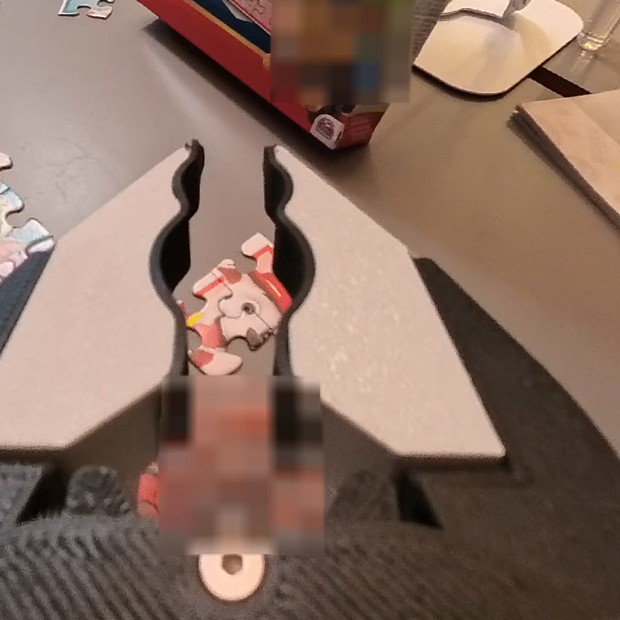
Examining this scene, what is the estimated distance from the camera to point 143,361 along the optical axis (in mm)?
75

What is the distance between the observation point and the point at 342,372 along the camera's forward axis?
7.8 cm

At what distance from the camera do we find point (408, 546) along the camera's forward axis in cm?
5.9

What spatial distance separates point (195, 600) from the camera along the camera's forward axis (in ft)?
0.175

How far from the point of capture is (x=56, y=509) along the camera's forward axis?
6.6cm
